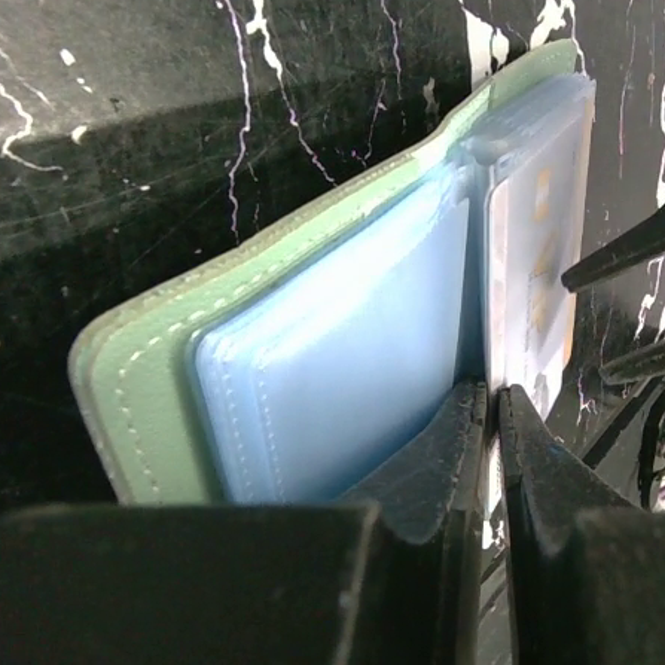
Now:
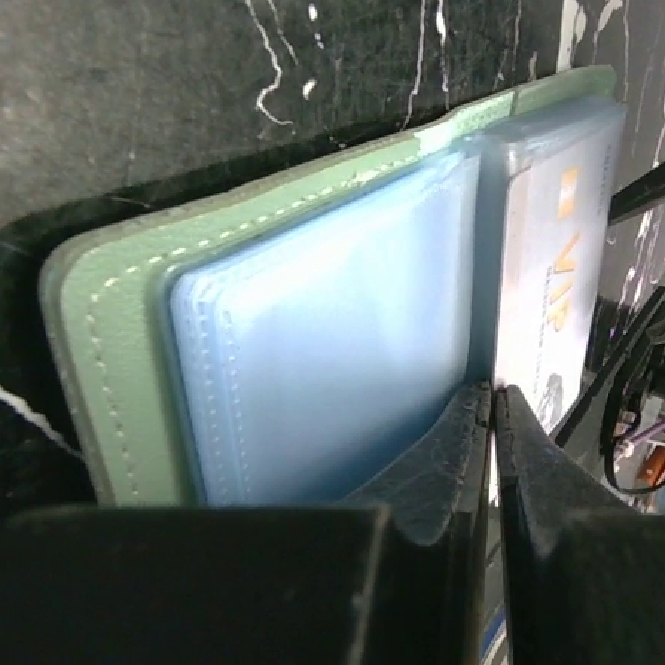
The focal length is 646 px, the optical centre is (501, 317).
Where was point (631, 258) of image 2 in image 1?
[646, 284]
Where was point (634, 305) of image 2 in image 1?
[664, 329]
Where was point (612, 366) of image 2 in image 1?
[646, 396]
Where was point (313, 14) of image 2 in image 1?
[69, 58]
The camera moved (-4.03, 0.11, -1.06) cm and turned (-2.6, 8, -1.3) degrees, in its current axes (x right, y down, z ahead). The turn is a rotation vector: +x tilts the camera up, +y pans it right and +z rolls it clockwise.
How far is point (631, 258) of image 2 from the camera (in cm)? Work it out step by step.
Match in image 1: (646, 284)
Lens distortion: small
Corrected for the turn = (646, 284) rotated by (2.6, -8, 1.3) degrees = (555, 258)
Shift in x = 555 - 631 = -76 px
Pixels from centre = 555 - 501 = 54 px
Depth = (focal length * move right - pixels from centre * move ahead) / shift = (646 * (-4.03) - 54 * (-1.06)) / (-76) = (-2603.38 - (-57.24)) / (-76) = -2546.14 / (-76) = 33.5 cm
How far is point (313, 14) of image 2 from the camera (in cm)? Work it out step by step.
Match in image 1: (69, 58)
Lens distortion: too large to triangulate
Depth by eye: about 8.1 cm
